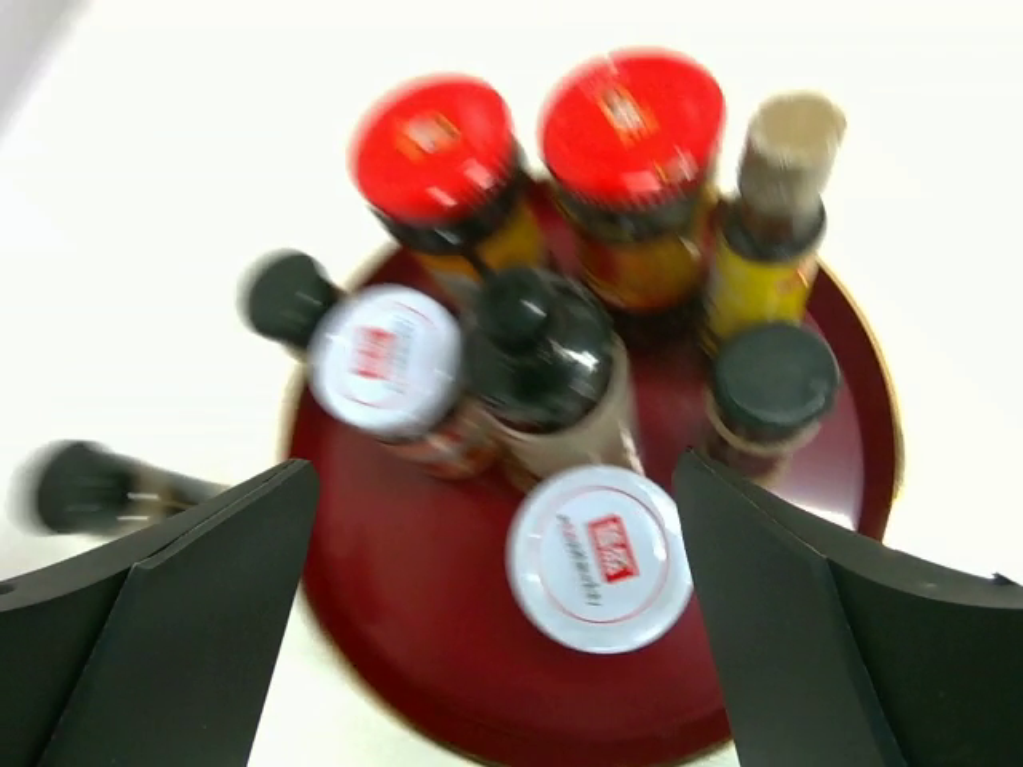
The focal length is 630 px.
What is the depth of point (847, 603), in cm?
7.2
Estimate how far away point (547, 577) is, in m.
0.21
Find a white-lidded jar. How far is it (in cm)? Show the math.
Position in the image: (598, 566)
Edge pixels: (576, 469), (615, 652)
Apparent size = sqrt((615 - 576)**2 + (652 - 469)**2) = 187 px
Real size ~ 6.1 cm
Depth = focal length * real size / apparent size = 630 * 6.1 / 187 = 20.6 cm
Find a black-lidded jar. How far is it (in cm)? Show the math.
Position in the image: (776, 379)
Edge pixels: (714, 369), (818, 424)
Apparent size = sqrt((818 - 714)**2 + (424 - 369)**2) = 118 px
Real size ~ 3.8 cm
Depth = focal length * real size / apparent size = 630 * 3.8 / 118 = 20.3 cm
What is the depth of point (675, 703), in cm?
27.3
